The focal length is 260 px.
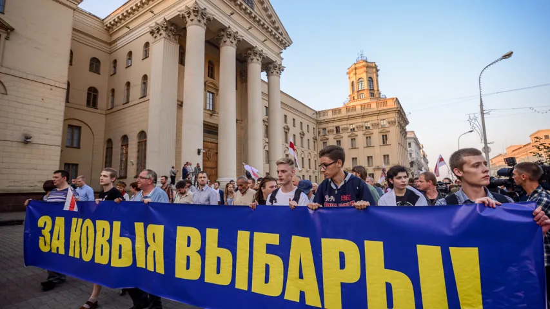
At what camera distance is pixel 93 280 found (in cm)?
412

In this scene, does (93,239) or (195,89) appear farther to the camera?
(195,89)

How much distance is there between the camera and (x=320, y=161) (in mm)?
3418

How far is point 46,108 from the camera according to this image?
16328mm

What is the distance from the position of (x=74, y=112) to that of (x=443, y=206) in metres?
25.7

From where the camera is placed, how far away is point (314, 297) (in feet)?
8.93

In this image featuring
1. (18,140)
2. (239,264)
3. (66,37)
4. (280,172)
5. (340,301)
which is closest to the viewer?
(340,301)

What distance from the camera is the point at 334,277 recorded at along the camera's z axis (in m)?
2.68

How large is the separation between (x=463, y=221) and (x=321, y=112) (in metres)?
51.0

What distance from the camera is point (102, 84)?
2298cm

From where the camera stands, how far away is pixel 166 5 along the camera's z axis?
19.7 m

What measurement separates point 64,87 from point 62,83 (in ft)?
0.97

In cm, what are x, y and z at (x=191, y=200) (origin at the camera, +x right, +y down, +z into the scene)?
(-208, 115, 659)

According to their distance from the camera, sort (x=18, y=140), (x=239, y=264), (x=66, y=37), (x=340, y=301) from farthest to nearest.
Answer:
(x=66, y=37) > (x=18, y=140) > (x=239, y=264) > (x=340, y=301)

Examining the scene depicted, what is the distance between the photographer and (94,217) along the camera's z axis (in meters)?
4.41

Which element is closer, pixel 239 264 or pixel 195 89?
pixel 239 264

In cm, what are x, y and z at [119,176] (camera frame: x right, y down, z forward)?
(-1231, 171, 2086)

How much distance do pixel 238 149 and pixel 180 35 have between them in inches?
435

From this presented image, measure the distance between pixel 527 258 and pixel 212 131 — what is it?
2313 centimetres

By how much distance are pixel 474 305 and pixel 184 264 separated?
3145mm

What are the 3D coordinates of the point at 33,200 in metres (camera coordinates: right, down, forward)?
(-4.74, 0.90, 5.16)

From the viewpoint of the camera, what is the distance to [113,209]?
4.25 metres
